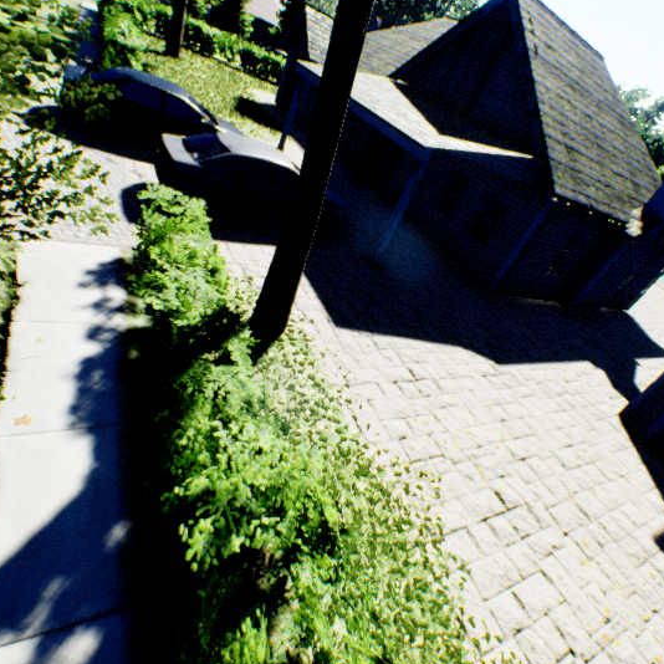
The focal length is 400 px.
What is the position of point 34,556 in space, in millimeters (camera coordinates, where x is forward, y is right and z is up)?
(3418, -2381, -1788)

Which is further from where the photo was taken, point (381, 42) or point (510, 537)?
point (381, 42)

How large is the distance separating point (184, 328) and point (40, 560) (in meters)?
2.29

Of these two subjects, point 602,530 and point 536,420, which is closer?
point 602,530

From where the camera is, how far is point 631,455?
819 centimetres

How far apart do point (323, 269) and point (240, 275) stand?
2.28 metres

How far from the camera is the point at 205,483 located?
2976 mm

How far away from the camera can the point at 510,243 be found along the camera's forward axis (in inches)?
462

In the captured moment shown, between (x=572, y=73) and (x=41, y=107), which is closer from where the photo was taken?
(x=41, y=107)

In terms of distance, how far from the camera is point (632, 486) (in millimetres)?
7360

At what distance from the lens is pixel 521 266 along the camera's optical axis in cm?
1217

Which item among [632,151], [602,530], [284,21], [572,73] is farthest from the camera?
[284,21]

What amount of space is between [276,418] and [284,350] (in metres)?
2.89

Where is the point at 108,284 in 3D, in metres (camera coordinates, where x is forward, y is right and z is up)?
(6.15, -3.37, 0.74)

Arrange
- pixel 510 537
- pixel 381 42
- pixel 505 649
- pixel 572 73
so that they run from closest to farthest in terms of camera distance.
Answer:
pixel 505 649, pixel 510 537, pixel 572 73, pixel 381 42

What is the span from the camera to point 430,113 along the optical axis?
11883 mm

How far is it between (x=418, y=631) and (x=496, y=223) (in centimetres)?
1109

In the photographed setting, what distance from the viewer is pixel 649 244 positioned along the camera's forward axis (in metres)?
13.3

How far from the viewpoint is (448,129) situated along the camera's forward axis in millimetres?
10569

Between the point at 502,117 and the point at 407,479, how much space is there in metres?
11.7

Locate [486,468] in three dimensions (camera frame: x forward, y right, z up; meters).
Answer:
(6.28, 2.44, -2.12)

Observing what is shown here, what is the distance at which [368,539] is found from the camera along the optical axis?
4.61 meters

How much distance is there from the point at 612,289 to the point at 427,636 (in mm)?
14908
